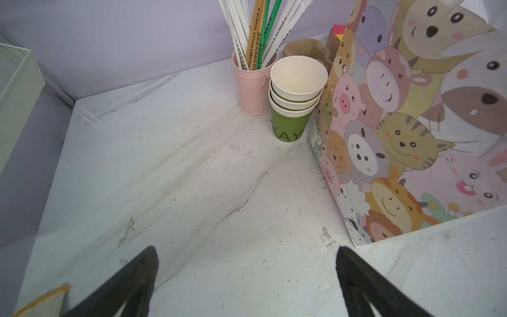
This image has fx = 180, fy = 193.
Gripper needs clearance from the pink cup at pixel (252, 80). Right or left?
left

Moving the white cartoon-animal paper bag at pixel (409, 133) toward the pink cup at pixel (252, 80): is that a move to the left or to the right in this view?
left

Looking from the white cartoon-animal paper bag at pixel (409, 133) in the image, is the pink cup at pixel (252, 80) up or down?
up

